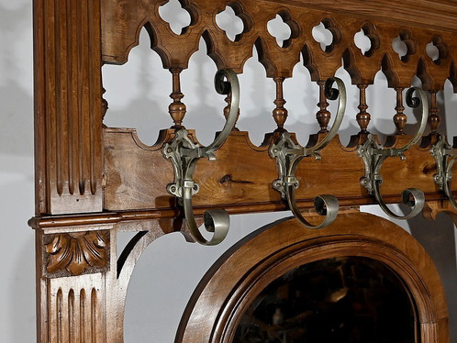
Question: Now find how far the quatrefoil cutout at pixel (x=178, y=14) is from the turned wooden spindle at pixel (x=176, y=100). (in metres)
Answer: 0.31 m

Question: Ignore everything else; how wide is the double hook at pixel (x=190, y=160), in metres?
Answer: 0.07 m

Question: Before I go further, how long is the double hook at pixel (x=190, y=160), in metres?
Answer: 0.25 m

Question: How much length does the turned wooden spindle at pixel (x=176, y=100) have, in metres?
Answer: 0.09 m

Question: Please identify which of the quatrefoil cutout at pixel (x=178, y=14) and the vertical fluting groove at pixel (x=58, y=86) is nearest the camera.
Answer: The vertical fluting groove

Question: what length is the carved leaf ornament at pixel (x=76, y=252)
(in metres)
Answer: 0.08 m

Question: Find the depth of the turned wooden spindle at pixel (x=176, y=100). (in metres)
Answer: 1.45 m

